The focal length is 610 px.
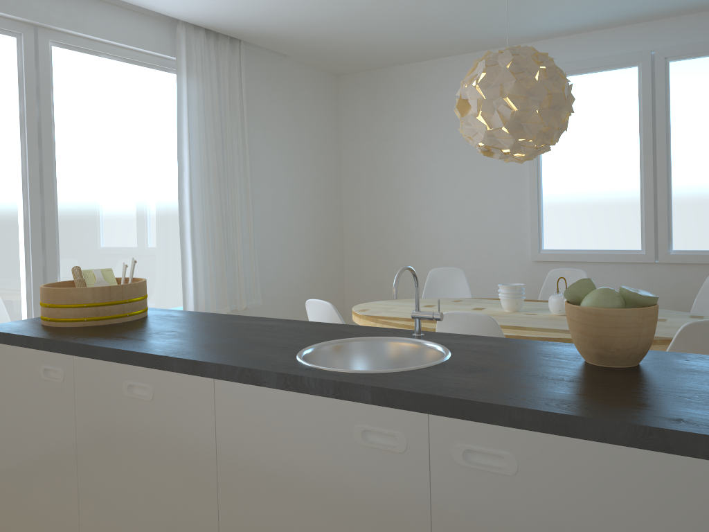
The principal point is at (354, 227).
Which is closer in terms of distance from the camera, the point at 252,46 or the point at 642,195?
the point at 642,195

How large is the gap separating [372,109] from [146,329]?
4191 mm

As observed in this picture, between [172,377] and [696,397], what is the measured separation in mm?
1239

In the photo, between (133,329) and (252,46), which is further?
(252,46)

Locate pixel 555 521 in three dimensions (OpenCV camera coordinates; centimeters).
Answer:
(36, 53, 111)

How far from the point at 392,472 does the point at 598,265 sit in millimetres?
4003

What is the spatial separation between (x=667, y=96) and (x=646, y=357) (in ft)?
12.0

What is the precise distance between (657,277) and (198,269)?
11.2 ft

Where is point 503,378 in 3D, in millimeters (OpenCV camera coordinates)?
(325, 329, 1335)

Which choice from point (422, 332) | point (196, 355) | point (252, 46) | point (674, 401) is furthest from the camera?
point (252, 46)

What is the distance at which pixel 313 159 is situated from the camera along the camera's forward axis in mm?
5703

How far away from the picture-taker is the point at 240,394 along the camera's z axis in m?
1.51

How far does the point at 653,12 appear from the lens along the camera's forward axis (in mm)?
4382

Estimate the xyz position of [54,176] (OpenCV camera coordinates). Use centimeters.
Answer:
(-178, -30, 364)

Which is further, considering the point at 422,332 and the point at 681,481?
the point at 422,332

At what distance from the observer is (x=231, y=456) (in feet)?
5.03

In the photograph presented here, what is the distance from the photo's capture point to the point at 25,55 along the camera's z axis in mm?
3483

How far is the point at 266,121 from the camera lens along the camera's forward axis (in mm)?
5145

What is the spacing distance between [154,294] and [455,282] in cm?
218

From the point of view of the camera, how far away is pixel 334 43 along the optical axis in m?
4.93

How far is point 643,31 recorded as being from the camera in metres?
4.61

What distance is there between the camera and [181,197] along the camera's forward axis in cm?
432

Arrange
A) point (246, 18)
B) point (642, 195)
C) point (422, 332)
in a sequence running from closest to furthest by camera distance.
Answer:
point (422, 332) → point (246, 18) → point (642, 195)
